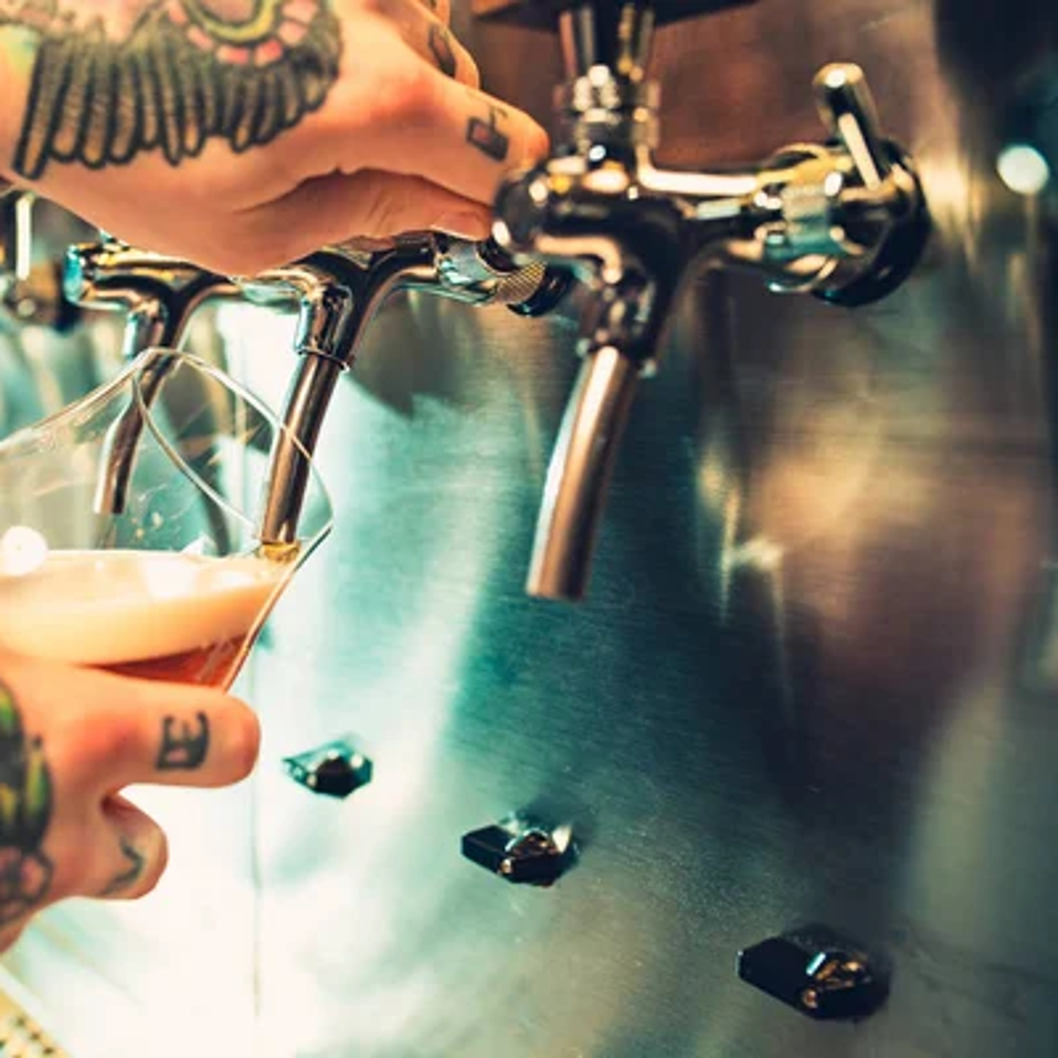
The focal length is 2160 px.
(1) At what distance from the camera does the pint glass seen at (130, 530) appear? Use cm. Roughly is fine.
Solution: Depth: 46cm.
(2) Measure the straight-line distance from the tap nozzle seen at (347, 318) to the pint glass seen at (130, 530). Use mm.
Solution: That's roughly 76mm.
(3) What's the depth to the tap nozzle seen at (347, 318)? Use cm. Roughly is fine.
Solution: Around 49cm.
